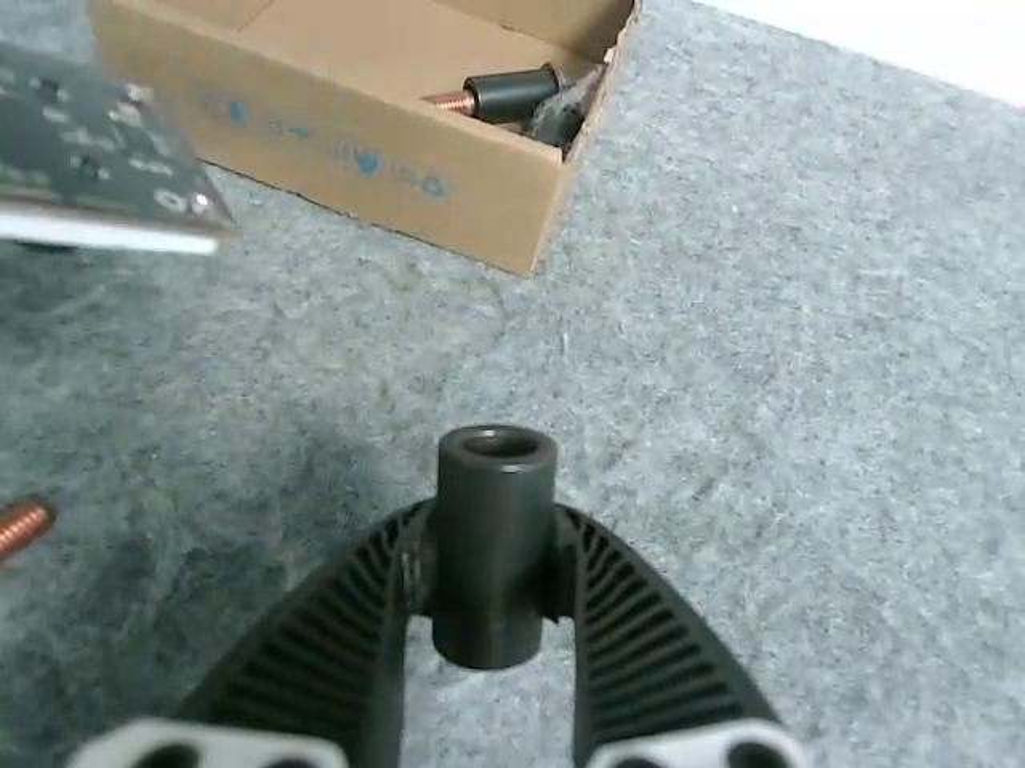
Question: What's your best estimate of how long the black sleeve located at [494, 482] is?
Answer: I'd say 4.0 cm.

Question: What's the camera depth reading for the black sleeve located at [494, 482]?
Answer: Around 11.2 cm.

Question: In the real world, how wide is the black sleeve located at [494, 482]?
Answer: Looks like 1.8 cm.

